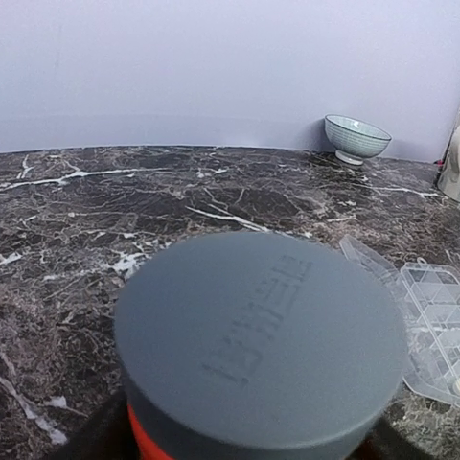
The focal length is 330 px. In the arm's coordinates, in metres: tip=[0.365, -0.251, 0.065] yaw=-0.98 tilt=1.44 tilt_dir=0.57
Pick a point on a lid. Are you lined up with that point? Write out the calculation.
Lid: pixel (261, 344)
Spot straight below the gripper: (234, 405)
Offset right in the picture ≈ -0.004 m
Offset up in the picture ≈ -0.015 m (as if seen from straight overhead; perspective puts the point's pixel above the landing spot)
Picture right, in the arm's axes = (cos(yaw), sin(yaw)) = (cos(-0.98), sin(-0.98)) = (0.557, -0.830)
Picture up, in the arm's axes = (-sin(yaw), cos(yaw)) = (0.830, 0.557)
Move = offset right × picture right + offset up × picture up = -0.004 × (0.557, -0.830) + (-0.015) × (0.830, 0.557) = (-0.015, -0.005) m
Target = tip + move = (0.365, -0.251) + (-0.015, -0.005) = (0.350, -0.256) m
Distance to move = √((-0.015)² + (-0.005)²) = 0.016 m
Lined up (within 0.02 m)? 0.016 < 0.02, so yes
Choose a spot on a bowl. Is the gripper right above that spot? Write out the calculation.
Bowl: pixel (359, 141)
Spot straight below the gripper: (234, 405)
Offset right in the picture ≈ 0.195 m
Offset up in the picture ≈ 0.398 m
Picture right, in the arm's axes = (cos(yaw), sin(yaw)) = (cos(-0.98), sin(-0.98)) = (0.557, -0.830)
Picture up, in the arm's axes = (-sin(yaw), cos(yaw)) = (0.830, 0.557)
Move = offset right × picture right + offset up × picture up = 0.195 × (0.557, -0.830) + 0.398 × (0.830, 0.557) = (0.439, 0.060) m
Target = tip + move = (0.365, -0.251) + (0.439, 0.060) = (0.804, -0.191) m
Distance to move = √(0.439² + 0.060²) = 0.443 m
Lined up (within 0.02 m)? 0.443 ≥ 0.02, so no
